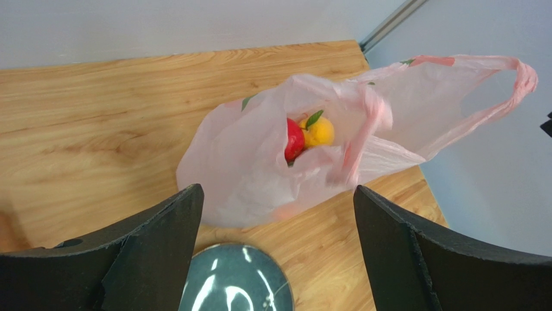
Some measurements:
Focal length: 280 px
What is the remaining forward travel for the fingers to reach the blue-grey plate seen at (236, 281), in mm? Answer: Estimated 51mm.
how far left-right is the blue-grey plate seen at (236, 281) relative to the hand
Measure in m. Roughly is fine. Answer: Roughly 0.07m to the left for the blue-grey plate seen at (236, 281).
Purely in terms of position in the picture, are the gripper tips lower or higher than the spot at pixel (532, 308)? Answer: The gripper tips are higher in the picture.
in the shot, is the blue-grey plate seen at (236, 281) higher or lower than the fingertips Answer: The blue-grey plate seen at (236, 281) is lower in the shot.
